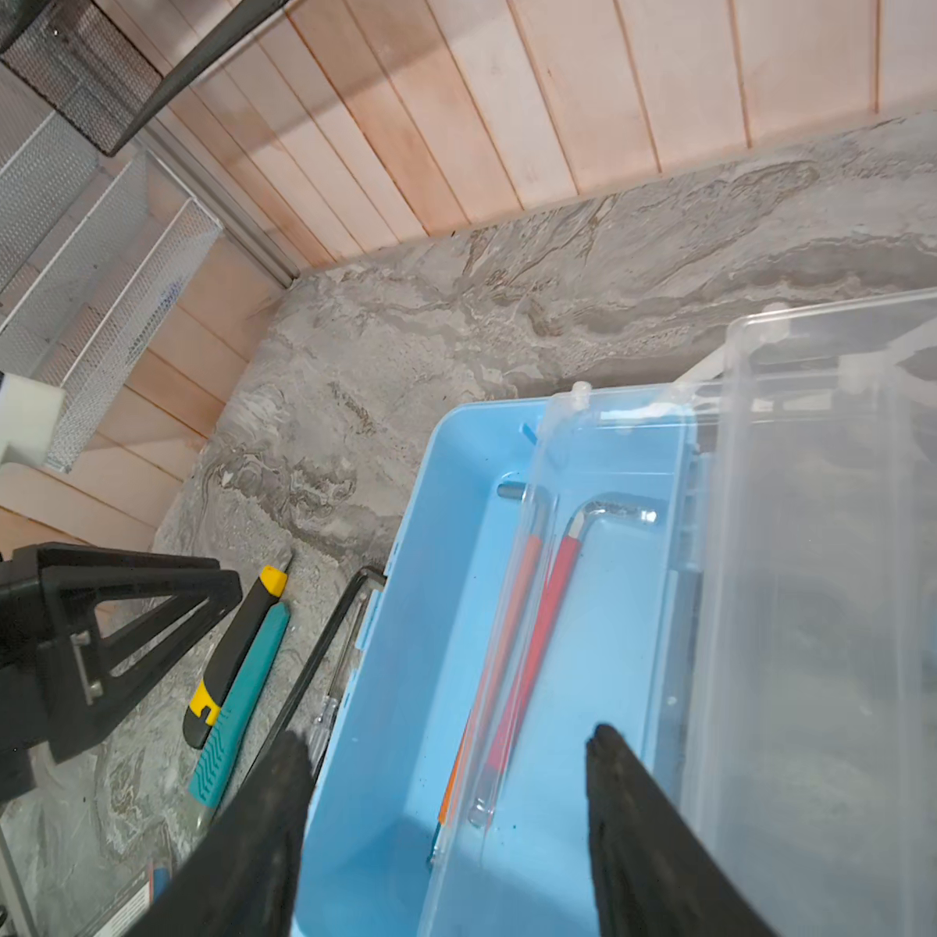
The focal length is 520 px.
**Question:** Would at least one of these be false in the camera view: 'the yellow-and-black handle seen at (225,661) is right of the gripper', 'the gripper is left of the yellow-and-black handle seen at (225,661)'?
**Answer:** Yes.

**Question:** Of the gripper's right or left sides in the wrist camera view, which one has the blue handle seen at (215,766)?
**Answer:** Left.

